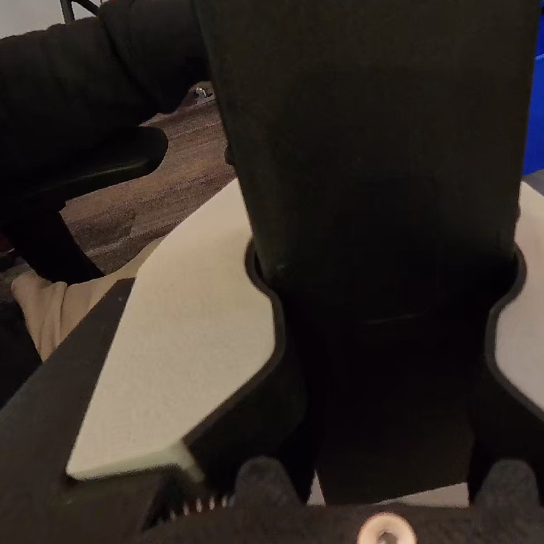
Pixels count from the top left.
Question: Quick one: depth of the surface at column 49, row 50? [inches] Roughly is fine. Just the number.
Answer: 17

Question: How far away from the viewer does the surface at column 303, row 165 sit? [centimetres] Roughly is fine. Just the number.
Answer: 7

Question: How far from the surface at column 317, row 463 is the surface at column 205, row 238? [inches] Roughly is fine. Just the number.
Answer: 2

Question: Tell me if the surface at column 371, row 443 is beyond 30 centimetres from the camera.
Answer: nope

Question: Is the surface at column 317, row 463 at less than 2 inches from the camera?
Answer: nope

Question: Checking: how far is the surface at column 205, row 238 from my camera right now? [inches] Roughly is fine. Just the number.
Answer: 4

